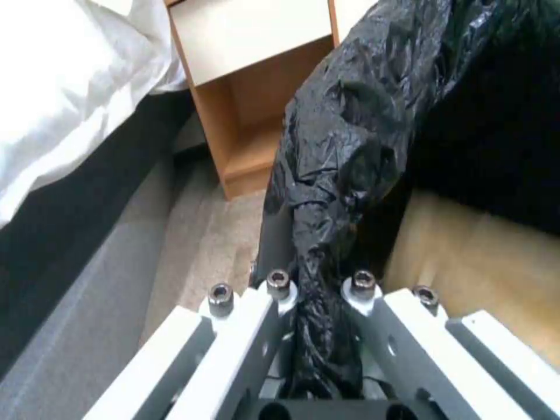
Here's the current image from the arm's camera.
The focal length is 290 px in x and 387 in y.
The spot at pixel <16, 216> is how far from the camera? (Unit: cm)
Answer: roughly 34.0 centimetres
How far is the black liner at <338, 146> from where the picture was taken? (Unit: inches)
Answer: roughly 4.3 inches
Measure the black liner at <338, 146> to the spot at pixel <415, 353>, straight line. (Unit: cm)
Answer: roughly 6.0 centimetres
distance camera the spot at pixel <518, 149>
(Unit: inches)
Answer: roughly 7.0 inches
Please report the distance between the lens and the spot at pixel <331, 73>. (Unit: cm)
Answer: roughly 12.2 centimetres
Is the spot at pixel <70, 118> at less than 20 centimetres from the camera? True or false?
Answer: false
